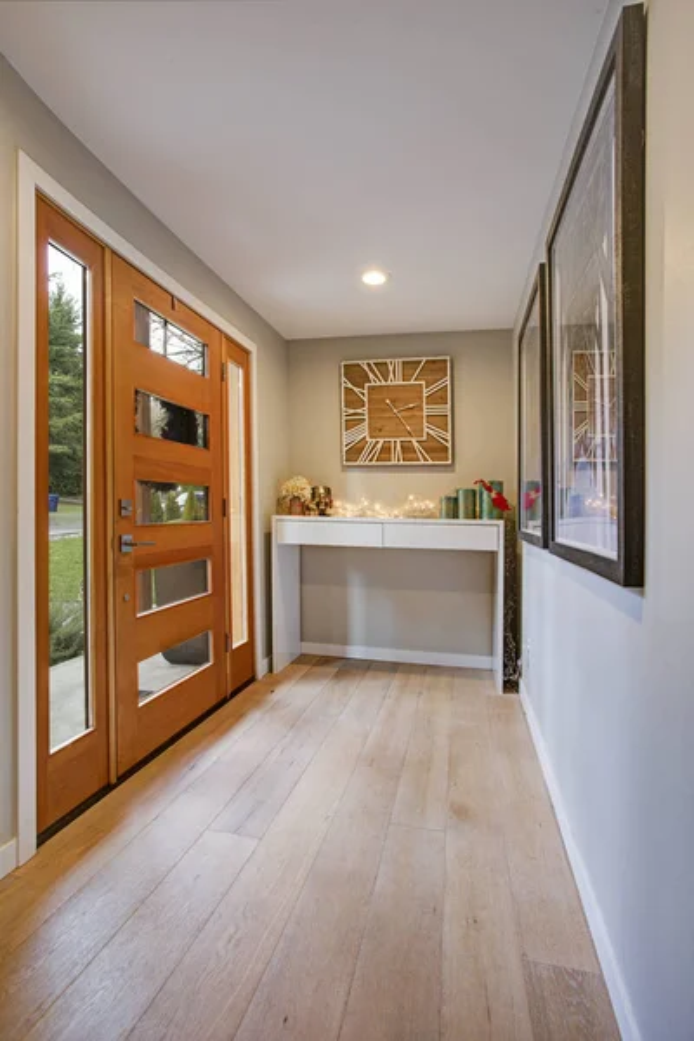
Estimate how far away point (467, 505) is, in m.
3.54
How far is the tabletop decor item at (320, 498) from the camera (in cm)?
390.4
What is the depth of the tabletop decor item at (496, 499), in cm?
346.3
